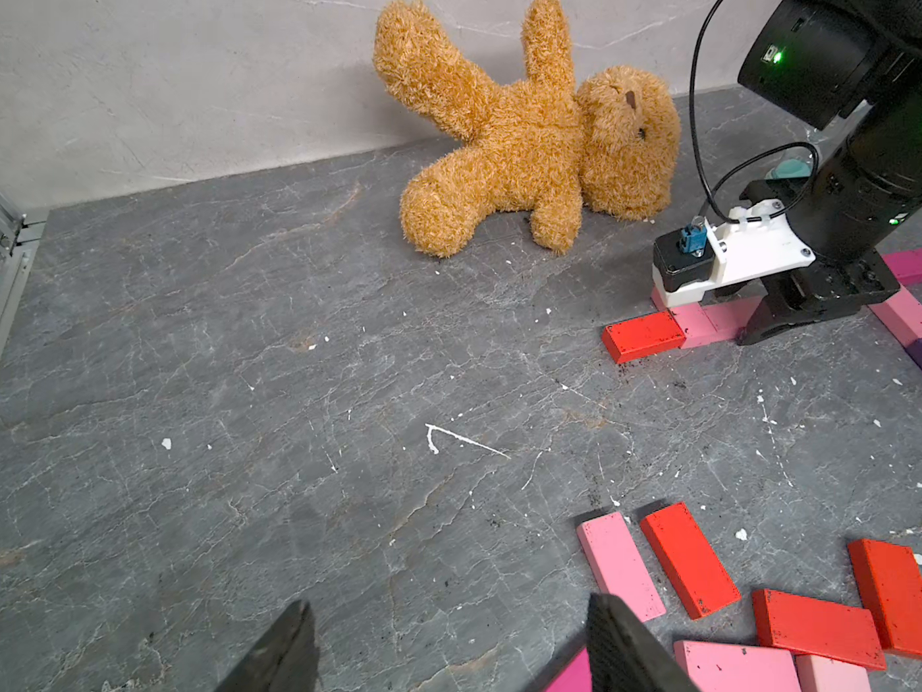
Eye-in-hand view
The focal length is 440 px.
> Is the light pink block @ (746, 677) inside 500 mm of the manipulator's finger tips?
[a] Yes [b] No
a
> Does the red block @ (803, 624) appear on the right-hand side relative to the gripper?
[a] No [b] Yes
b
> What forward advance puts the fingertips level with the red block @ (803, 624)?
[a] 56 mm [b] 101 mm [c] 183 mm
b
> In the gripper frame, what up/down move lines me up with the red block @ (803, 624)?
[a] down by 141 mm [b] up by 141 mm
a
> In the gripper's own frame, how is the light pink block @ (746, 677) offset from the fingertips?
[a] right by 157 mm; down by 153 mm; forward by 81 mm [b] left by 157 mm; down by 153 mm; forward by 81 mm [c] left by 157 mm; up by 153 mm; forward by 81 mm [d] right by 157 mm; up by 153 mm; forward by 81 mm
a
